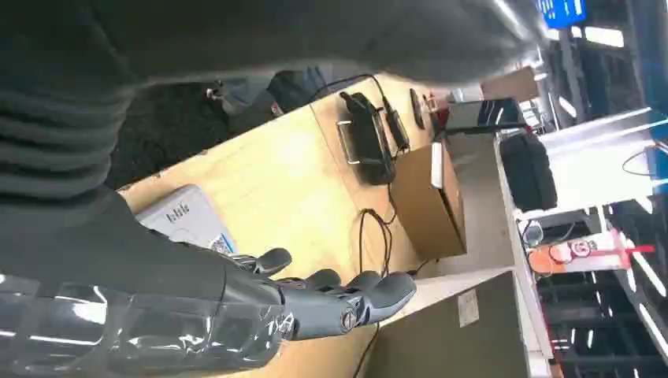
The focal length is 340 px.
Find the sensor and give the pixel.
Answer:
(185,217)

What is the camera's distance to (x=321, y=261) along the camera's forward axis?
510 mm

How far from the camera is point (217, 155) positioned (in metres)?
0.379
